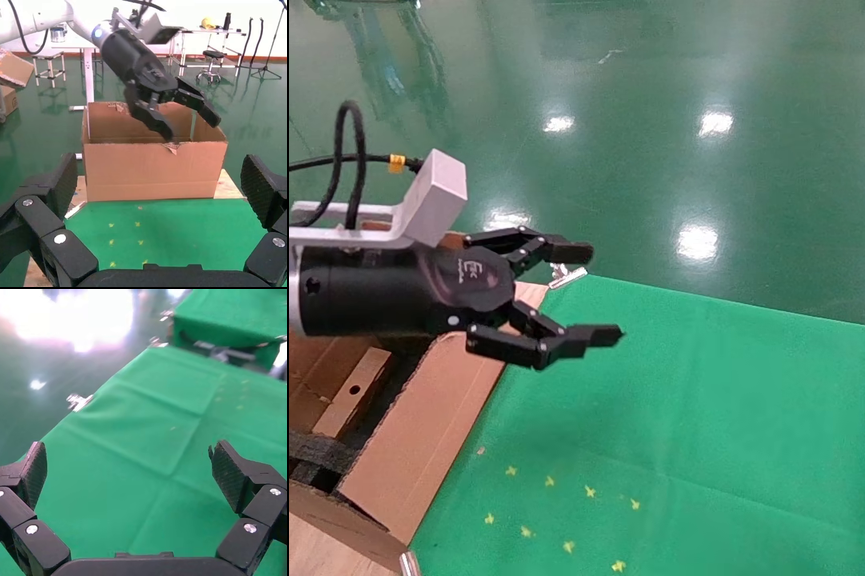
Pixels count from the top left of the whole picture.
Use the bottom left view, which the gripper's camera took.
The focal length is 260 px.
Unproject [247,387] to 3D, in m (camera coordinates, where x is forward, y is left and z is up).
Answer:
(0.964, -0.361, 0.156)

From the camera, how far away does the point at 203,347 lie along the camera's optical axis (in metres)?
1.485

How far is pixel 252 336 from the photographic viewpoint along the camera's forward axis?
1363 millimetres

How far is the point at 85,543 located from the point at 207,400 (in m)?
0.596

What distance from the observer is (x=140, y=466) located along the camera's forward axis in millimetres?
635

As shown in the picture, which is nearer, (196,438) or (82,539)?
(82,539)

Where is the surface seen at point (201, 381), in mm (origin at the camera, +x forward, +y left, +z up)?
(948, -200, 180)

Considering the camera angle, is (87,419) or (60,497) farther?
(87,419)

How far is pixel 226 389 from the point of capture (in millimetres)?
936

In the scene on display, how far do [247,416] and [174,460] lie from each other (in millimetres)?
324

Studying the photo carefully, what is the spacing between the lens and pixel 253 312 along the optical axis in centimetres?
155.0

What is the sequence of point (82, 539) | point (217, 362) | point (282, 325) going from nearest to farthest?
point (82, 539) < point (217, 362) < point (282, 325)

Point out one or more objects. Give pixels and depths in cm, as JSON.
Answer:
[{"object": "green cloth", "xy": [146, 439], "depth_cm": 70.4}]

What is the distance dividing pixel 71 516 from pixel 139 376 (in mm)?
557

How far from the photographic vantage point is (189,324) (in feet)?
4.574

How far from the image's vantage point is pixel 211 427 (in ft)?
2.577

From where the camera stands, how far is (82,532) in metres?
0.491

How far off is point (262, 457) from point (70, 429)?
1.693 feet
